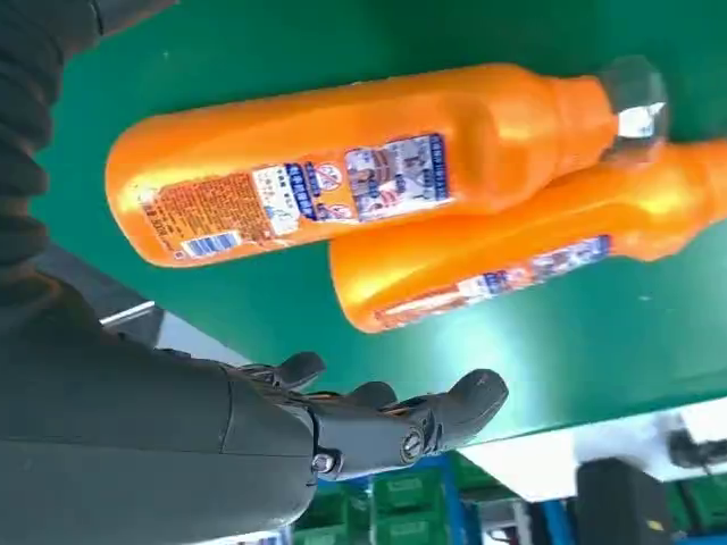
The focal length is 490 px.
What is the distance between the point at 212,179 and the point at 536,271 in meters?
0.21

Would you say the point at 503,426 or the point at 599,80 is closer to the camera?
the point at 599,80

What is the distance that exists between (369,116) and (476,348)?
33.4 cm

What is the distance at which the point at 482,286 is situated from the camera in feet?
1.09

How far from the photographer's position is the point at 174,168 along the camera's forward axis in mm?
253

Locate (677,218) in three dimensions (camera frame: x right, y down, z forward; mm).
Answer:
(196, -34, 297)

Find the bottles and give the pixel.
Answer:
(353, 160)

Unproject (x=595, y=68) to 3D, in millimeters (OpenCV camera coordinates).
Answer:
(133, -117, 276)

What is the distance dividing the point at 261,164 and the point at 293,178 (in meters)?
0.02

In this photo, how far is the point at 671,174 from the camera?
29.4cm

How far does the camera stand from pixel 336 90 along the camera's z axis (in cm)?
26.4

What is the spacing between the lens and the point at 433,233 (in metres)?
0.32

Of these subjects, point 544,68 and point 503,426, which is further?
point 503,426

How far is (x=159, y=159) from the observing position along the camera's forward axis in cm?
25.4

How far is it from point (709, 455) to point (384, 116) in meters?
0.85

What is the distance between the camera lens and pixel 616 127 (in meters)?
0.27

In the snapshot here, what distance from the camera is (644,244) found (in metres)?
0.31
